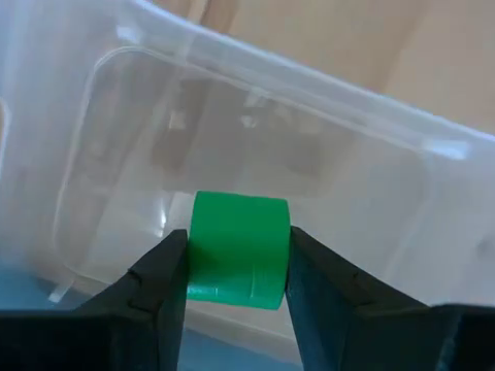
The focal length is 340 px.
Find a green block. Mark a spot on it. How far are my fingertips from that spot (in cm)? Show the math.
Where the fingertips would meet: at (235, 246), depth ≈ 11.0 cm
Green block: at (239, 223), depth ≈ 10.0 cm
Forward = object depth − fingertip depth = 10.0 − 11.0 = -1.0 cm
Right of the fingertips ≈ 0.0 cm
Down from the fingertips ≈ -0.9 cm
Straight-line distance = √(forward² + right² + down²) = √((-1.0)² + 0.0² + (-0.9)²) = 1.3 cm
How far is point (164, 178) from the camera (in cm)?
16.4
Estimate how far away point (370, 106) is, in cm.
15.5
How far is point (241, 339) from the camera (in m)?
0.186
